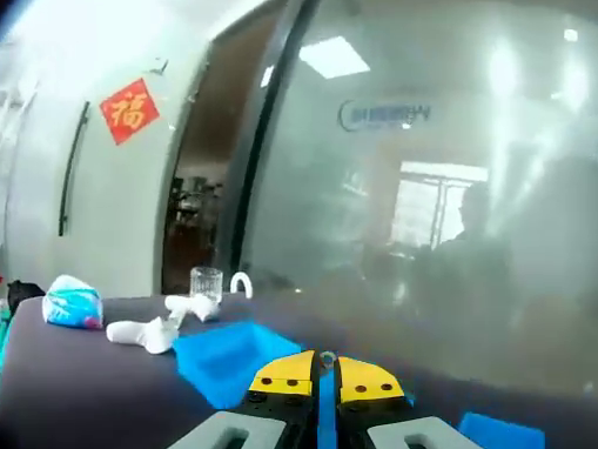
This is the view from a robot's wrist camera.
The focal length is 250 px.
The spot at x=138, y=225 is how far from the camera, in cm? Roughly is fine. Digits only.
Answer: 136
Tell me the distance from the camera to the spot at x=364, y=136. [cm] Roughly is fine. Digits only.
Answer: 55
Say how far the spot at x=328, y=35 is from the spot at x=186, y=316. [cm] Roughly is fine. Digits only.
Answer: 93
